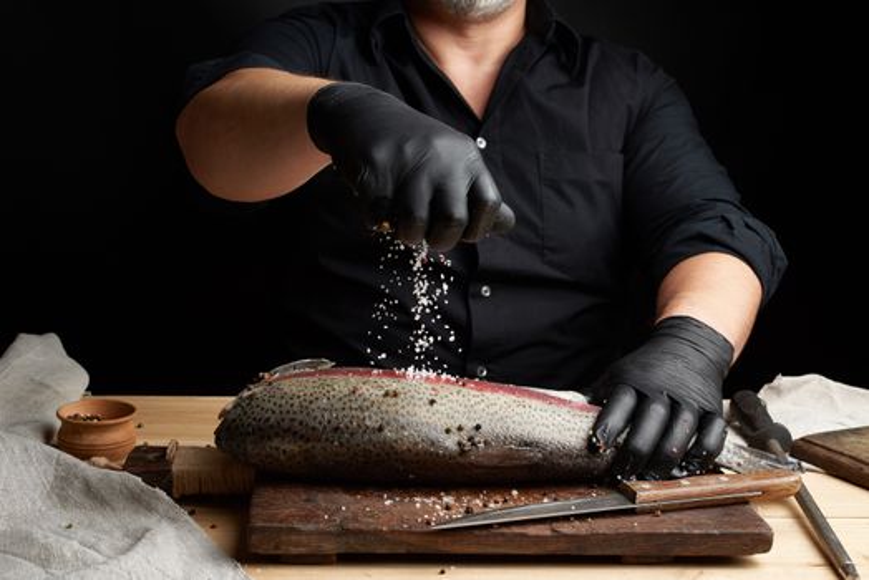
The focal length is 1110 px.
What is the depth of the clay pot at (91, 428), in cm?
149.5
